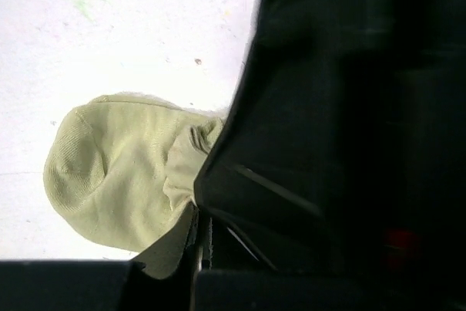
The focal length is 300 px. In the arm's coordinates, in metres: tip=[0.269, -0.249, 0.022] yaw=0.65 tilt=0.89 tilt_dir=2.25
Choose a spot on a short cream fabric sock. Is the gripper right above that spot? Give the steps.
Short cream fabric sock: at (128, 155)
Where the gripper would land: (208, 207)
Error right in the image ≈ -0.042 m
Error up in the image ≈ 0.027 m
Image right, in the arm's axes = (cos(yaw), sin(yaw)) = (cos(0.65), sin(0.65)) = (0.796, 0.605)
Image up, in the arm's axes = (-sin(yaw), cos(yaw)) = (-0.605, 0.796)
Move = error right × image right + error up × image up = -0.042 × (0.796, 0.605) + 0.027 × (-0.605, 0.796) = (-0.050, -0.004) m
Target = tip + move = (0.269, -0.249) + (-0.050, -0.004) = (0.219, -0.253) m
Length of the move = √((-0.050)² + (-0.004)²) = 0.050 m
Lined up (within 0.02 m)? 0.050 ≥ 0.02, so no
